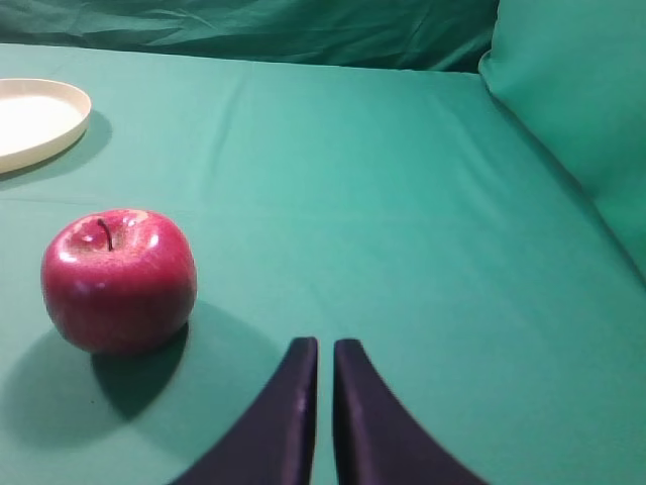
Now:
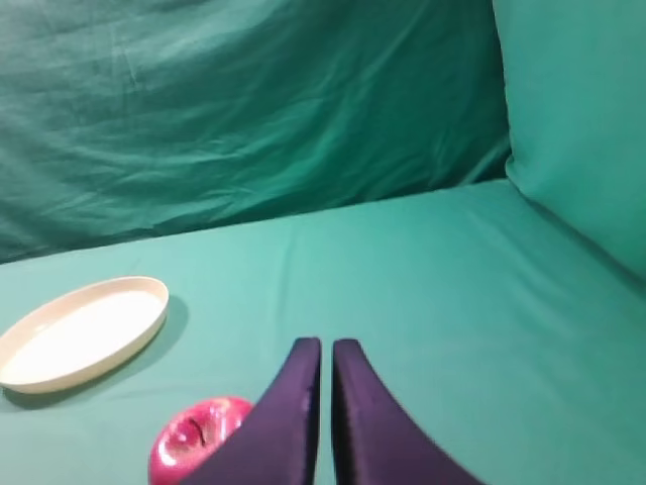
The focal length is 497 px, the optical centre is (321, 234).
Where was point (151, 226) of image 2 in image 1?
[81, 35]
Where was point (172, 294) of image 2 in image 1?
[94, 109]
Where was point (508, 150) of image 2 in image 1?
[487, 44]
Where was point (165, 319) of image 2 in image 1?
[83, 133]
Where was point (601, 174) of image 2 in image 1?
[580, 76]
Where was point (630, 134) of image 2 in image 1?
[627, 35]
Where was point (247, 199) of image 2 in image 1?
[199, 29]
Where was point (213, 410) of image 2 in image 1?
[127, 220]
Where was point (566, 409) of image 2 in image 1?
[484, 290]
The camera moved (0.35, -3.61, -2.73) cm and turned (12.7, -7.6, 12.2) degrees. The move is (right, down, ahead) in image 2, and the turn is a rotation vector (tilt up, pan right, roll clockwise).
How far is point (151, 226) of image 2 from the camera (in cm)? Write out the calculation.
Match in image 1: (81, 35)
Lens distortion: small
Without the rotation = (81, 35) rotated by (-12.7, 7.6, -12.2) degrees = (146, 203)
Shift in y = 203 - 226 = -23 px
Pixels from centre = 203 - 234 = -31 px
Depth = (focal length · move down - pixels from centre · move ahead) / shift = (497 · (-3.61) - (-31) · (-2.73)) / (-23) = (-1794.17 - 84.63) / (-23) = -1878.8 / (-23) = 81.7 cm
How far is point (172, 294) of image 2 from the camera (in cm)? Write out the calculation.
Match in image 1: (94, 109)
Lens distortion: small
Without the rotation = (94, 109) rotated by (-12.7, 7.6, -12.2) degrees = (165, 265)
Shift in y = 265 - 294 = -29 px
Pixels from centre = 265 - 234 = 31 px
Depth = (focal length · move down - pixels from centre · move ahead) / shift = (497 · (-3.61) - 31 · (-2.73)) / (-29) = (-1794.17 - (-84.63)) / (-29) = -1709.54 / (-29) = 58.9 cm
